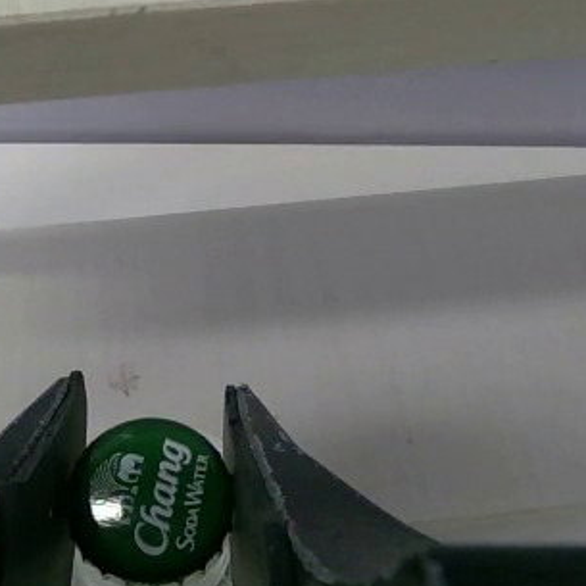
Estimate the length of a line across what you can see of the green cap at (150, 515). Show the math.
True span ≈ 2.6 cm
Edges: (150, 419), (150, 583)
Apparent span = 583 - 419 = 164 px
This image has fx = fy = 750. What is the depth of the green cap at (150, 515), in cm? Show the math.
Depth = focal length · true span / apparent span = 750 · 2.6 / 164 = 11.9 cm
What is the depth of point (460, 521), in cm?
34.9
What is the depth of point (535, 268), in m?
0.420
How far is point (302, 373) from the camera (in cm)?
38.8
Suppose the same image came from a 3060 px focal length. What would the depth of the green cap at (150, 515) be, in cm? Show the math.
Depth = focal length · true span / apparent span = 3060 · 2.6 / 164 = 48.5 cm
